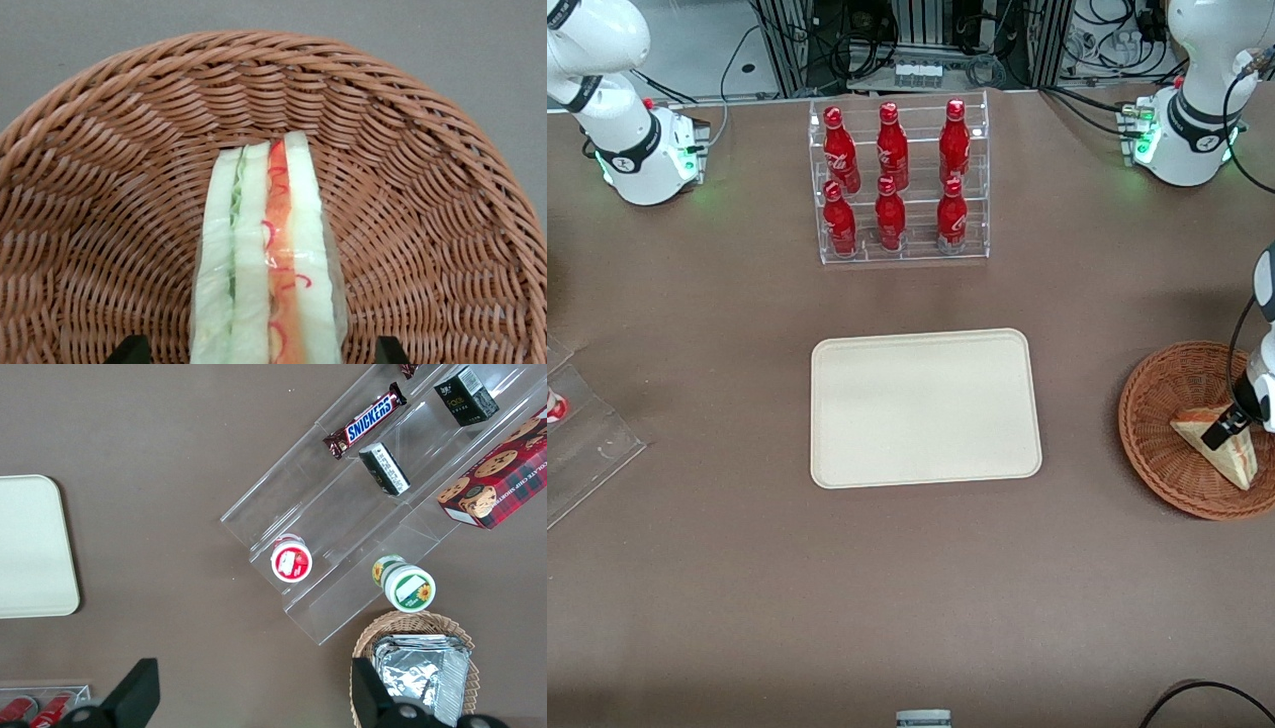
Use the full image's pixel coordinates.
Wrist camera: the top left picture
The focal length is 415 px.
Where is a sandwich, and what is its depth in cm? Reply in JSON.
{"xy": [268, 310], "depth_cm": 13.9}
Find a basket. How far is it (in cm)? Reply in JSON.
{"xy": [79, 221], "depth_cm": 22.0}
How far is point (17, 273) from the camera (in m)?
0.204
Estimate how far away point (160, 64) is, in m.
0.178
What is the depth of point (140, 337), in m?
0.145
